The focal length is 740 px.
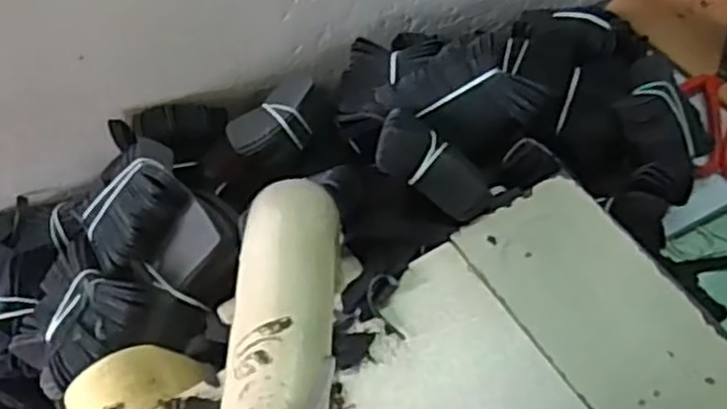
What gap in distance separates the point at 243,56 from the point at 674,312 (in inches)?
12.32

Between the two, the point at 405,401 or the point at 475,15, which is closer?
the point at 405,401

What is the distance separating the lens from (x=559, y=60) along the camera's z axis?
1.835 ft

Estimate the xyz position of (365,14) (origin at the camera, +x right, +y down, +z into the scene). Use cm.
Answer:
(-0.1, -14.5, 54.9)

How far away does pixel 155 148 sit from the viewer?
0.481 meters

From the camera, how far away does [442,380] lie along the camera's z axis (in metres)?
0.402

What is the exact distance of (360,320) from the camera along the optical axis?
1.365 feet

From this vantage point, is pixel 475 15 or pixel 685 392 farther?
pixel 475 15

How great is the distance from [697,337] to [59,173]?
0.414m

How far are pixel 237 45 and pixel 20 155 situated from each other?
16.7 cm

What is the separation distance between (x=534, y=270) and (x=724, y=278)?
233mm

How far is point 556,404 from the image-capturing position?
0.398 metres

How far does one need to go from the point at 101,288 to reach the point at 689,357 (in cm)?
32.1

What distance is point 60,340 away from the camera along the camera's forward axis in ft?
1.356

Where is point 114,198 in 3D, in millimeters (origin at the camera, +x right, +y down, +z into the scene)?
(-155, -4, 440)

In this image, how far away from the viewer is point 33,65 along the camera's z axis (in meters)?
0.420

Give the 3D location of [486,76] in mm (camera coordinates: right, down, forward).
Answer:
(78, -85, 491)

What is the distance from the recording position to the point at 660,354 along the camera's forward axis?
1.365 ft

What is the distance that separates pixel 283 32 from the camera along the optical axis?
518 mm

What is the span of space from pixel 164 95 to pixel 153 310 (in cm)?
15.5
